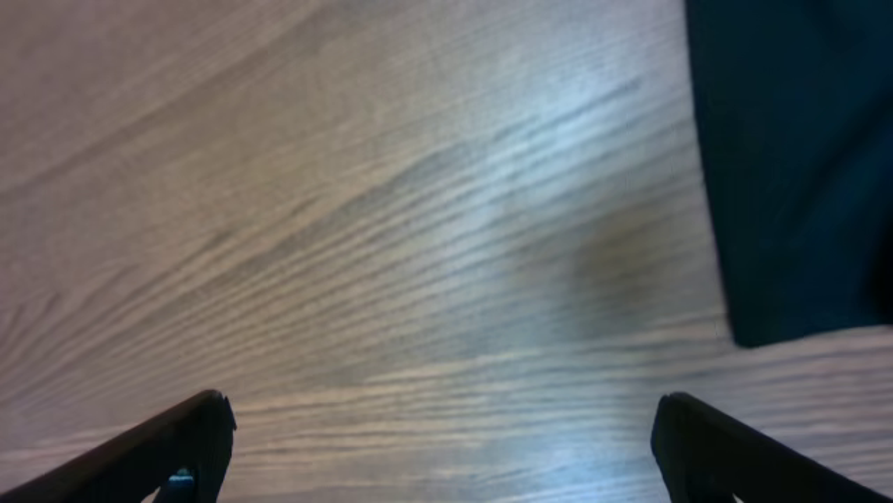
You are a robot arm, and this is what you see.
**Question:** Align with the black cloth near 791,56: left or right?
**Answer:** right

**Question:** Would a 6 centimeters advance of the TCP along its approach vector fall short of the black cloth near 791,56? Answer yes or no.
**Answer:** yes

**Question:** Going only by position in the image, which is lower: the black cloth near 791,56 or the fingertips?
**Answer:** the fingertips

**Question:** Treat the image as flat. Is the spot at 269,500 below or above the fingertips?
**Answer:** below

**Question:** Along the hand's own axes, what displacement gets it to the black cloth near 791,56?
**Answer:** 15.2 centimeters to the right, then 6.6 centimeters up, then 14.2 centimeters forward

